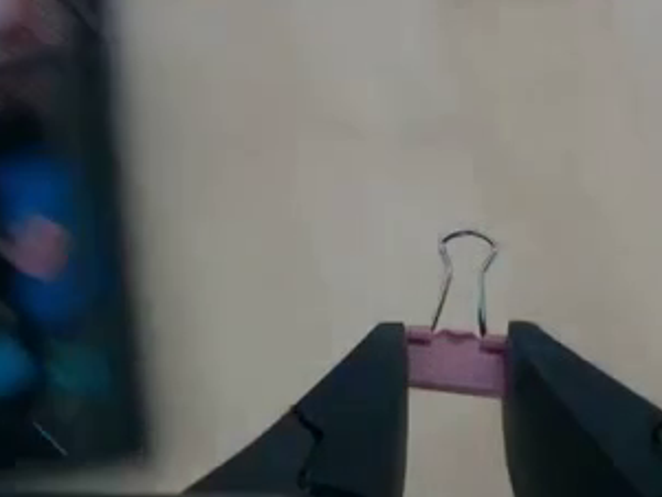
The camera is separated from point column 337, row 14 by 8.5 inches.
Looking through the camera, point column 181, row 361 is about 7.6 inches away.
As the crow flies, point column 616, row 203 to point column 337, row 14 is 3.9 inches.
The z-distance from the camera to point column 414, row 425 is 7.0 inches.
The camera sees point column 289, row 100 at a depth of 8.3 inches.
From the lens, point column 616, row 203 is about 7.3 inches away.
